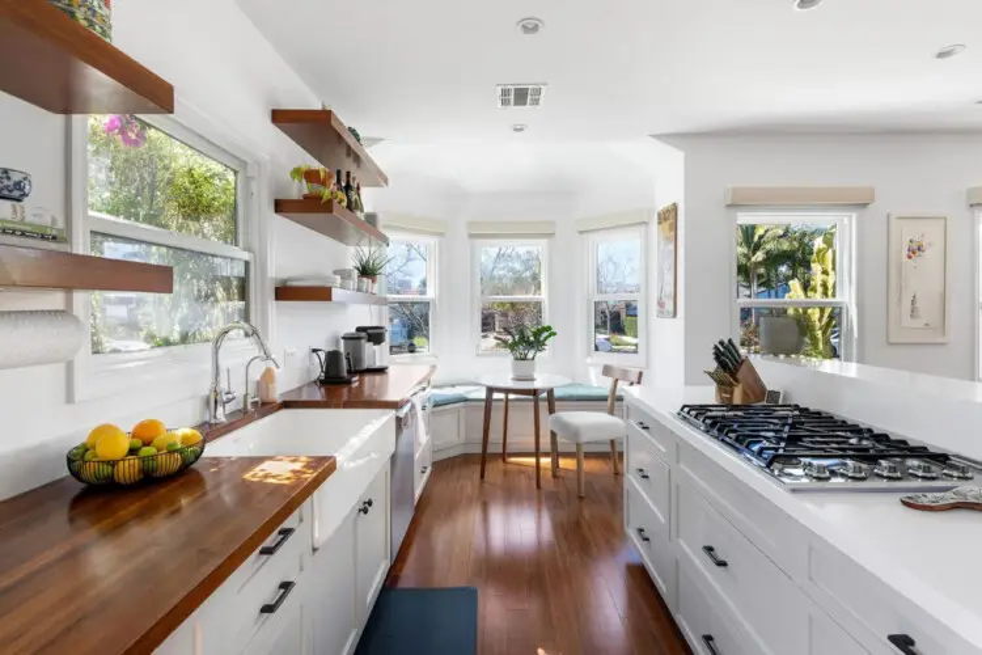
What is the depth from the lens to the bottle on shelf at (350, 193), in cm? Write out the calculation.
Opposite edges: (348, 170), (350, 211)
Real size across the line of sight ≈ 24.3 cm
Size in pixels = √((350 − 348)² + (211 − 170)²) = 41 px
Focal length ≈ 510 px
Depth = focal length × real size / size in pixels = 510 × 24.3 / 41 = 302.3 cm
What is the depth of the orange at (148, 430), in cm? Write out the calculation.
Opposite edges: (137, 439), (160, 420)
Real size across the line of sight ≈ 7.6 cm
Size in pixels = √((160 − 137)² + (439 − 420)²) = 30 px
Depth = focal length × real size / size in pixels = 510 × 7.6 / 30 = 129.2 cm
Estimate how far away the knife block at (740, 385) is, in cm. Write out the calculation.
Opposite edges: (715, 389), (767, 389)
Real size across the line of sight ≈ 22.7 cm
Size in pixels = 767 − 715 = 52 px
Depth = focal length × real size / size in pixels = 510 × 22.7 / 52 = 222.6 cm
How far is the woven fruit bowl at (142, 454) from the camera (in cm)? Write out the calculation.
Opposite edges: (66, 459), (205, 445)
Real size across the line of sight ≈ 32.9 cm
Size in pixels = √((205 − 66)² + (459 − 445)²) = 140 px
Depth = focal length × real size / size in pixels = 510 × 32.9 / 140 = 119.8 cm
